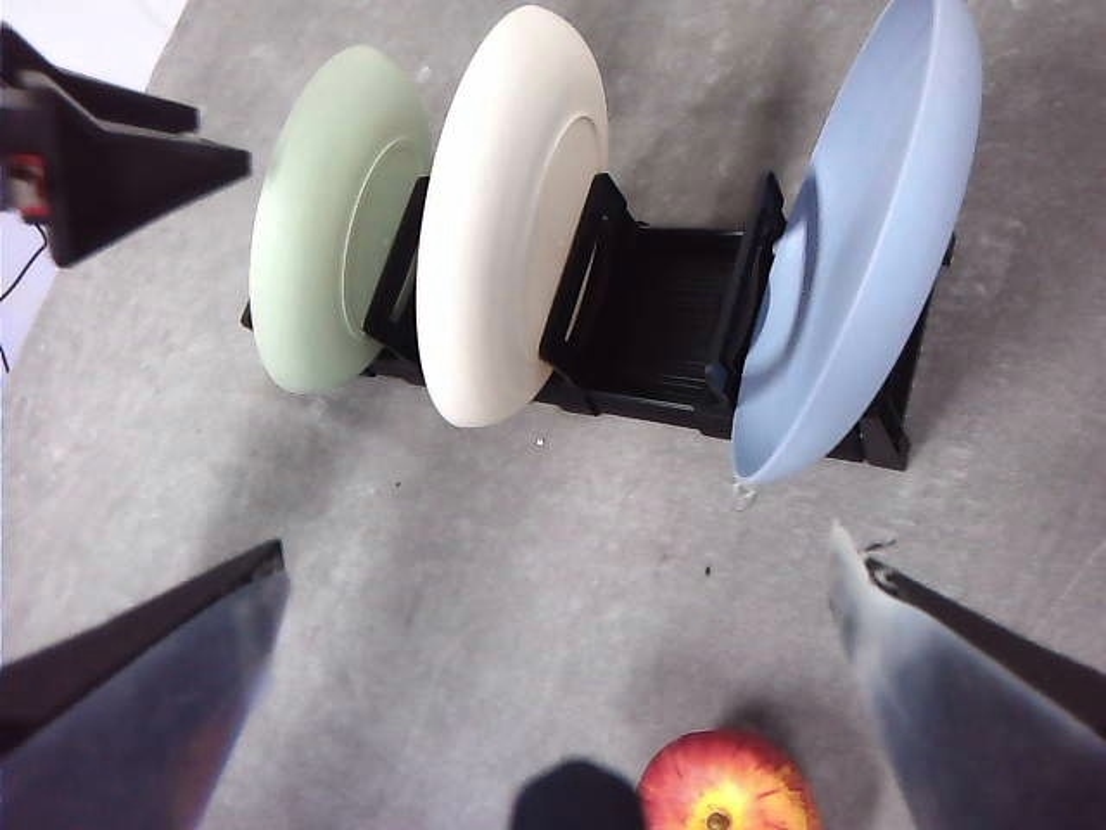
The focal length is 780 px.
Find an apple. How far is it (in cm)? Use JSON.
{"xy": [726, 785], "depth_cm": 29.6}
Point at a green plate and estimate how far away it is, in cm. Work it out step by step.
Location: (327, 217)
Edges: (288, 389), (379, 52)
Span in pixels = sqrt((379 - 288)**2 + (389 - 52)**2) = 349 px
True span ~ 18.9 cm
Distance = focal length * true span / span in pixels = 780 * 18.9 / 349 = 42.2 cm
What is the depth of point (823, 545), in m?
0.368
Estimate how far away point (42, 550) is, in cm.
66.8
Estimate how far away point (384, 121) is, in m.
0.423
